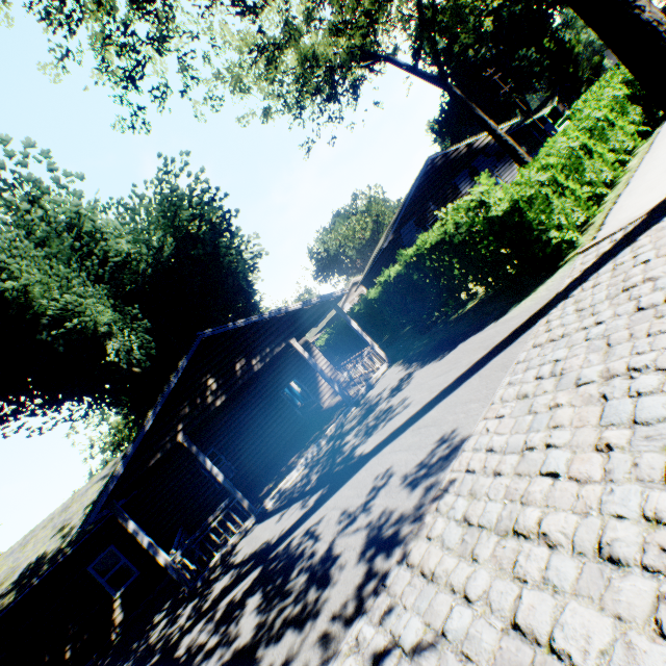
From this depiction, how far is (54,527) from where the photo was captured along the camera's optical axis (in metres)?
14.6

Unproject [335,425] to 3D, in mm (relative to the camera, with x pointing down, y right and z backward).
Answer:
(3420, 97, -12367)

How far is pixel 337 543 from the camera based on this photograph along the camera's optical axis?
229 inches

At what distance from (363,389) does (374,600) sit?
933 centimetres

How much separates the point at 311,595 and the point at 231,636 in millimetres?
2268

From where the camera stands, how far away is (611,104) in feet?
36.8

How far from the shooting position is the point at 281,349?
12.9 meters

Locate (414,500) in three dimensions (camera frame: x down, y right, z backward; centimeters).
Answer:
(257, 126, -512)

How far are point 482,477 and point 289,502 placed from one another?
6.97m

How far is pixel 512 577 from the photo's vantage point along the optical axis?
2947 millimetres

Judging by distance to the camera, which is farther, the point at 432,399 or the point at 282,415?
the point at 282,415

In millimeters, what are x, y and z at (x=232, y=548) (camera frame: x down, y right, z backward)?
(6667, -3100, -10281)

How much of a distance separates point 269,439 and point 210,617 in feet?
29.3

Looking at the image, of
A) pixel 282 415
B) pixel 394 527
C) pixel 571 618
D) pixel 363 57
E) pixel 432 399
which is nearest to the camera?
pixel 571 618

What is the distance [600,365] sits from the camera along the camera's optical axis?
166 inches

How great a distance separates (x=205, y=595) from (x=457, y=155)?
26.4 meters

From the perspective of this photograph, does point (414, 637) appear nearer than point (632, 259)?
Yes

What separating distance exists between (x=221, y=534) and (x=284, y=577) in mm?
7603

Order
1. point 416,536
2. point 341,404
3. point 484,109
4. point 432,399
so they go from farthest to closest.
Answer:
point 484,109
point 341,404
point 432,399
point 416,536

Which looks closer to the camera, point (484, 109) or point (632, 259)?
point (632, 259)

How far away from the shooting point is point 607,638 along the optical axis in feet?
7.16

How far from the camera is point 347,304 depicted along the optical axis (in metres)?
53.8

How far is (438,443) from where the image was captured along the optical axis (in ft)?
19.4
